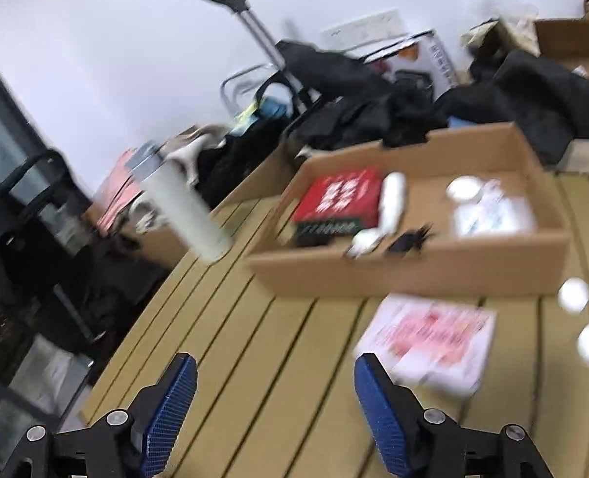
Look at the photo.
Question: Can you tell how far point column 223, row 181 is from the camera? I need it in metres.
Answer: 0.706

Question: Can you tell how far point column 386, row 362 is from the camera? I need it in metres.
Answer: 0.206

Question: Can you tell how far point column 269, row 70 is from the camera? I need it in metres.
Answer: 0.928

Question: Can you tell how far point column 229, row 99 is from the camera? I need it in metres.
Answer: 1.084

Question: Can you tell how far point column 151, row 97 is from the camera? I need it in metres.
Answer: 1.220

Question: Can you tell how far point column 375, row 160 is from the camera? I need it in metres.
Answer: 0.402

